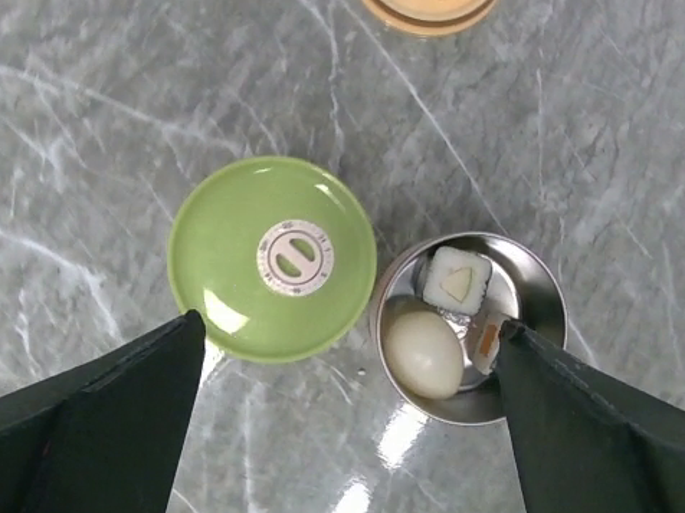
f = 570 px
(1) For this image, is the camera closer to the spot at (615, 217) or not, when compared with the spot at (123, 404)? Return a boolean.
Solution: False
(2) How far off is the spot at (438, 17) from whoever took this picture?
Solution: About 14.7 inches.
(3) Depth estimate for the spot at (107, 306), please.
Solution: About 15.0 inches.
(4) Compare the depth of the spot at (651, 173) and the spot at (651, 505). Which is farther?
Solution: The spot at (651, 173).
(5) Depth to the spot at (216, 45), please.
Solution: About 15.1 inches.
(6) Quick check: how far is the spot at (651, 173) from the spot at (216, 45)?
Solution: About 12.6 inches.
